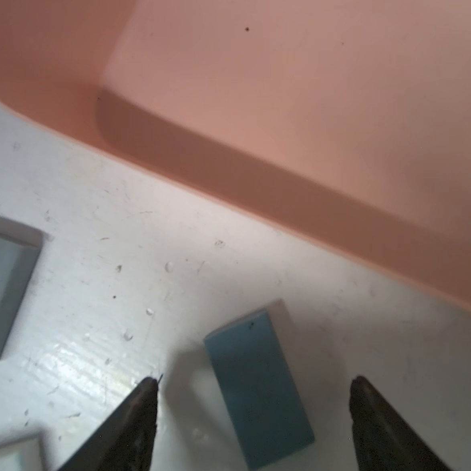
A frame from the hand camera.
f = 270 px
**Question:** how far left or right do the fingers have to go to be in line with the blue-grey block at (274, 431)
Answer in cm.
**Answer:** 0.6 centimeters to the right

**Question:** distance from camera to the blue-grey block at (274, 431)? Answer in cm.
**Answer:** 9.3 centimeters

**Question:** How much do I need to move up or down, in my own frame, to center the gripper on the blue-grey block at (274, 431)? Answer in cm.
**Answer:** 1.0 centimeters down

